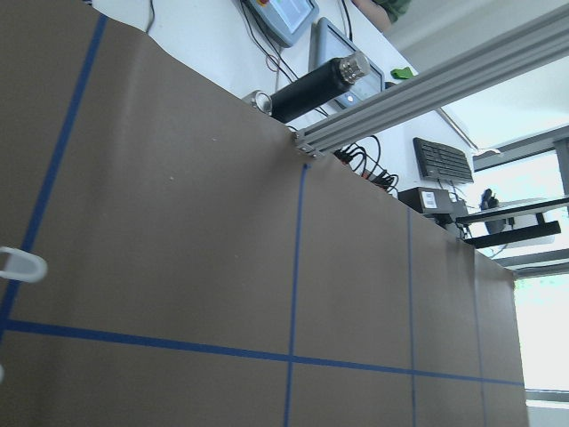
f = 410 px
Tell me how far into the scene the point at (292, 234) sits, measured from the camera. Roughly 26.7 inches
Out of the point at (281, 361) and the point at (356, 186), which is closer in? The point at (281, 361)
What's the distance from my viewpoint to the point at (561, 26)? Roughly 19.0 inches
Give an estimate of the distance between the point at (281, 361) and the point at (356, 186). Roughly 15.1 inches
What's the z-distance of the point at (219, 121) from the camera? Roughly 23.6 inches
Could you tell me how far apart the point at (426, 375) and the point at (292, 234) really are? Roughly 18.0 inches
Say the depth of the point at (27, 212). Roughly 15.6 inches
